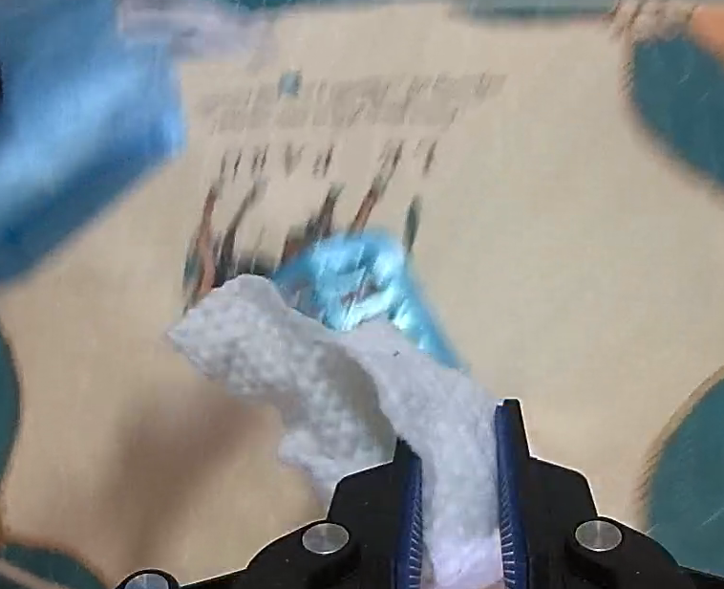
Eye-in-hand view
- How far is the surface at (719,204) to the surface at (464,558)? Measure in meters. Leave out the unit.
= 0.191
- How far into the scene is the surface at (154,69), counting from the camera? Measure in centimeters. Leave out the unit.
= 14.2
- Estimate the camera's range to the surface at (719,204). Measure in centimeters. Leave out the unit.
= 21.3
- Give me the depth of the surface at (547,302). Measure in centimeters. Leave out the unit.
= 22.1
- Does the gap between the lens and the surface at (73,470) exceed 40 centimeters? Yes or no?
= no
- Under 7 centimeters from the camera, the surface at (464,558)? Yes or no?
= no
